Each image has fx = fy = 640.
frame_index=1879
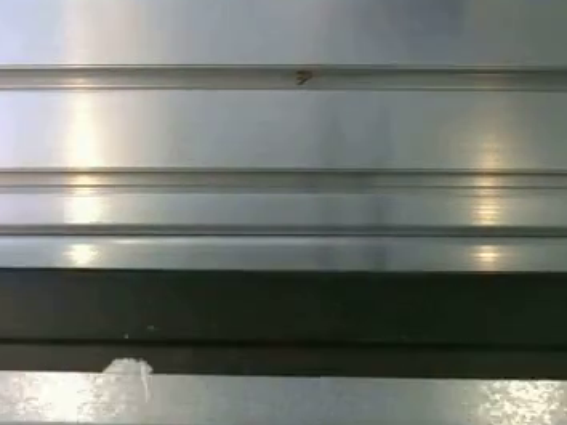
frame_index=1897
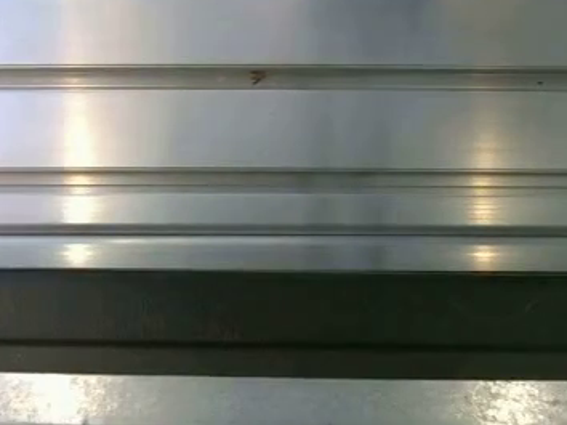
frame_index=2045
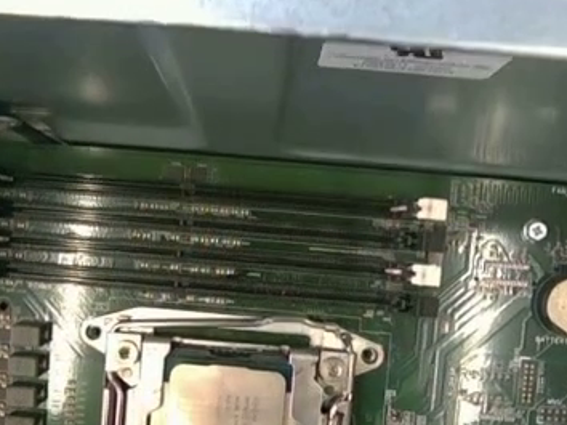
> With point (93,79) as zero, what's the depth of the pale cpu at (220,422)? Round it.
Depth-wise, the pale cpu at (220,422) exceeds point (93,79) by 6 cm.
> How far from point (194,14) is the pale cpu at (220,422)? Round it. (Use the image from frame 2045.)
The distance of the pale cpu at (220,422) from point (194,14) is about 17 cm.
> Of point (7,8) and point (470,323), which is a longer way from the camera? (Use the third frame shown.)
Measured from the camera, the farther of point (7,8) and point (470,323) is point (470,323).
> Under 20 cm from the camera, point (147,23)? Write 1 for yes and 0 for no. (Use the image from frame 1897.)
0
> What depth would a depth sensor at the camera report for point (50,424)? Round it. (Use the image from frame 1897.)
Point (50,424) is at a depth of 7 cm.
